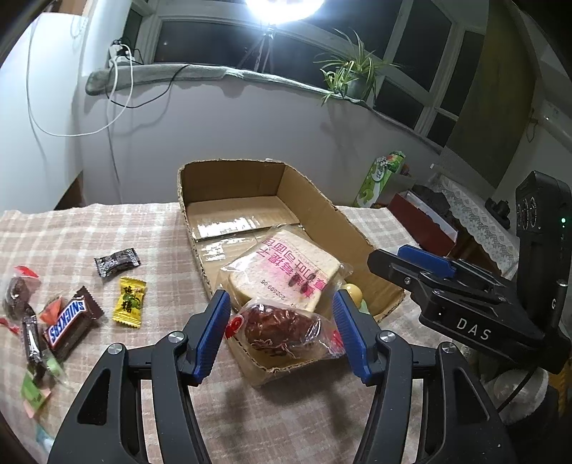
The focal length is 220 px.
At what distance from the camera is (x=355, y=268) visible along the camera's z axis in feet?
0.790

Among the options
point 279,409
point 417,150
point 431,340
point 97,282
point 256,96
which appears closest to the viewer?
point 279,409

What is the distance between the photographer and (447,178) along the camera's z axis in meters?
0.933

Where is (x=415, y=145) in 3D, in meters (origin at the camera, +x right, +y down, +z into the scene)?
(0.624, -0.428, 0.825)

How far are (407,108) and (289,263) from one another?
79.81 inches

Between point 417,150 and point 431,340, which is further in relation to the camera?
point 417,150

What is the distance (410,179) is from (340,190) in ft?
1.053

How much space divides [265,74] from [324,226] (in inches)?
20.47

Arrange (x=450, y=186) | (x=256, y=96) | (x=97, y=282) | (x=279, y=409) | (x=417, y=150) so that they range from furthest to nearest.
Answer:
(x=450, y=186) → (x=417, y=150) → (x=256, y=96) → (x=97, y=282) → (x=279, y=409)

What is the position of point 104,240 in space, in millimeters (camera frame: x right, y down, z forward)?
(-211, 4, 198)

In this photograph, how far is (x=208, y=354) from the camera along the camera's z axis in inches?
2.94

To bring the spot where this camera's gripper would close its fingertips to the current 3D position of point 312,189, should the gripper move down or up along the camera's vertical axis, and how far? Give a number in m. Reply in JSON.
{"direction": "up", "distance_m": 0.099}

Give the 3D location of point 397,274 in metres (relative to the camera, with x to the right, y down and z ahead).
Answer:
(0.074, 0.024, 0.126)

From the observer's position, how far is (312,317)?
12.7cm

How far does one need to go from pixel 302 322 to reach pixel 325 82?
77.5 centimetres

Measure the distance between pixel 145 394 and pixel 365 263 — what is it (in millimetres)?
247

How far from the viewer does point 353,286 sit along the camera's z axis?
0.726ft

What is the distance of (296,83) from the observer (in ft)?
1.759

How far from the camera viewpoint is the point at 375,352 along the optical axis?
0.067m

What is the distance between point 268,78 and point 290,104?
0.110 metres

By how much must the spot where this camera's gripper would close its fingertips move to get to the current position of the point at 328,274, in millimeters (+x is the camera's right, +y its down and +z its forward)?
(45, 1, 77)

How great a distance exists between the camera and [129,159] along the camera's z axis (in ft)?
1.714

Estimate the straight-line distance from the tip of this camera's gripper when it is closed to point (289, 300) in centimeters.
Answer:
4.1

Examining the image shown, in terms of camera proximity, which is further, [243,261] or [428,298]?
[243,261]

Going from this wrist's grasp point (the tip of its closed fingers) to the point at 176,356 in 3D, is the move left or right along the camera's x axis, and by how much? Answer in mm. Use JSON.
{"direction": "left", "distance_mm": 38}

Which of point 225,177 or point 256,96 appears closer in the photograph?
point 225,177

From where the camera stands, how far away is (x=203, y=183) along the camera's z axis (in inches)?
10.89
